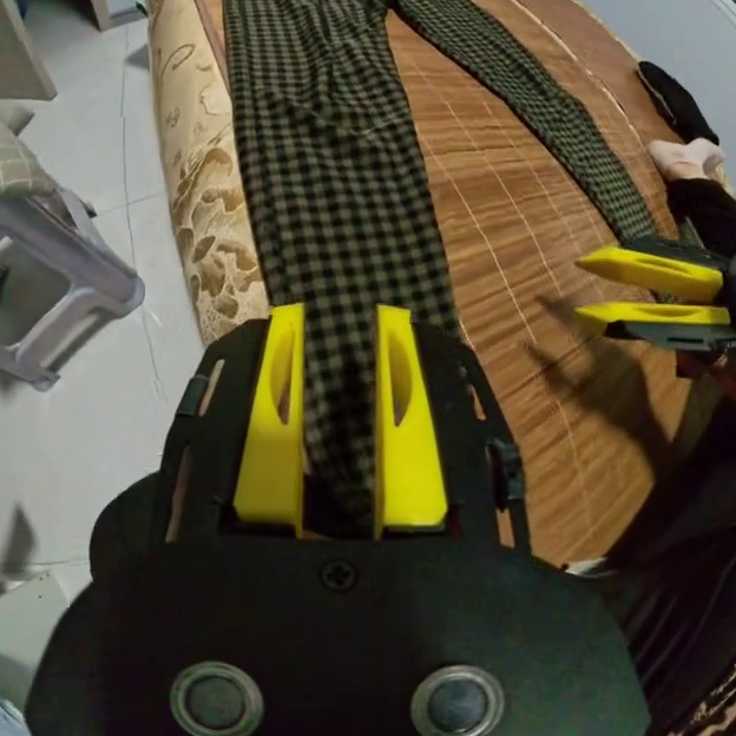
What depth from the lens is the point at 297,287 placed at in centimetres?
28.7

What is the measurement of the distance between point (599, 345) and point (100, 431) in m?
1.171

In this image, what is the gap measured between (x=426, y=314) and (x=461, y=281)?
64 mm

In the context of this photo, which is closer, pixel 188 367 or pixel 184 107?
pixel 184 107

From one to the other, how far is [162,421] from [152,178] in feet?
2.744

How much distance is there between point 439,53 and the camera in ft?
1.324

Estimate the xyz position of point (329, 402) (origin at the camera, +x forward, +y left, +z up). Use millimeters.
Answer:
(284, 32, -30)

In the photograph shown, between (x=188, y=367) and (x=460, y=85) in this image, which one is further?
(x=188, y=367)

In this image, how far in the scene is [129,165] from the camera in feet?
2.825

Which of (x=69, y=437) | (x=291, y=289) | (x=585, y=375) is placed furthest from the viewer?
(x=69, y=437)

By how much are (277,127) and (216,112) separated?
0.089 meters

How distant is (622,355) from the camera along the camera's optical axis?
39.9 cm

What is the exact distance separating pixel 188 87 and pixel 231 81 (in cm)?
7.5

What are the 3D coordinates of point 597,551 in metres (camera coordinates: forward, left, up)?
(0.358, -0.309, -0.257)

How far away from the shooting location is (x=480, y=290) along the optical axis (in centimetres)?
34.5

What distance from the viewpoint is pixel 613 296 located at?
41.0cm

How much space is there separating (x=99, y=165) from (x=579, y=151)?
1491 mm

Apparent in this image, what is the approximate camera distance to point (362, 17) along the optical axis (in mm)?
357

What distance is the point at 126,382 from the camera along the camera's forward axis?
813 millimetres

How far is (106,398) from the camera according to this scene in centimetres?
79.0

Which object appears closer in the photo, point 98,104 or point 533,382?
point 533,382

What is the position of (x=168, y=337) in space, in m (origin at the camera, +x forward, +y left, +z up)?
(0.860, 0.582, 0.073)

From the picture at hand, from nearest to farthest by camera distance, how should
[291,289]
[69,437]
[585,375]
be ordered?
[291,289]
[585,375]
[69,437]
